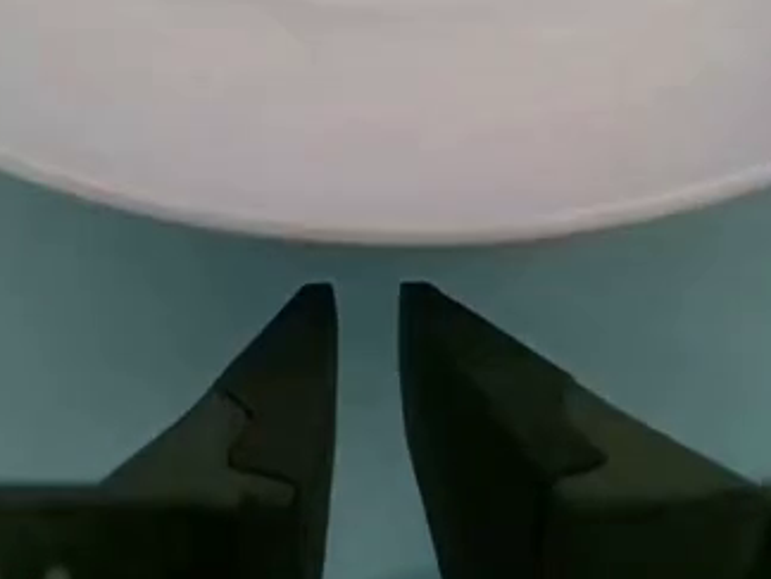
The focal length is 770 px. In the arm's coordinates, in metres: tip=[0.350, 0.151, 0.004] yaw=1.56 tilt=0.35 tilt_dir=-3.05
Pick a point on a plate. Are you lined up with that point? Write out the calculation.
Plate: pixel (365, 1)
Going straight down, the gripper lands at: (375, 311)
Offset right in the image ≈ -0.001 m
Offset up in the image ≈ 0.045 m
Image right, in the arm's axes = (cos(yaw), sin(yaw)) = (cos(1.56), sin(1.56)) = (0.011, 1.000)
Image up, in the arm's axes = (-sin(yaw), cos(yaw)) = (-1.000, 0.011)
Move = offset right * image right + offset up * image up = -0.001 * (0.011, 1.000) + 0.045 * (-1.000, 0.011) = (-0.045, -0.001) m
New position = tip + move = (0.350, 0.151) + (-0.045, -0.001) = (0.305, 0.150) m
Distance to move = sqrt((-0.045)^2 + (-0.001)^2) = 0.045 m
Lined up (within 0.02 m)? 0.045 >= 0.02, so no
